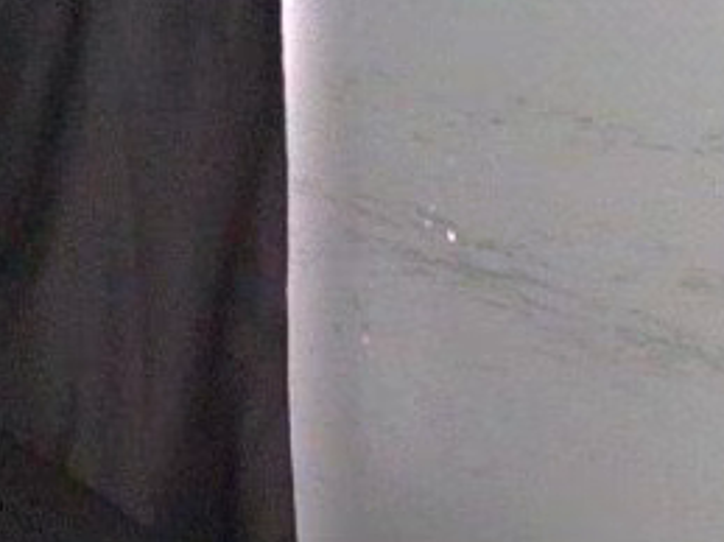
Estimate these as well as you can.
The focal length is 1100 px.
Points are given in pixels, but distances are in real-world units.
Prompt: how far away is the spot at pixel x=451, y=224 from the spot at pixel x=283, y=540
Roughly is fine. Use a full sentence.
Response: The spot at pixel x=451, y=224 lies at a distance from the spot at pixel x=283, y=540 of about 31cm.

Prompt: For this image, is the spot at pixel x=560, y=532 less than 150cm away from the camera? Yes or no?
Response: Yes.

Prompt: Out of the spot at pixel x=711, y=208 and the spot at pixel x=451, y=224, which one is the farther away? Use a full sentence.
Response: Measured from the camera, the farther of the spot at pixel x=711, y=208 and the spot at pixel x=451, y=224 is the spot at pixel x=451, y=224.

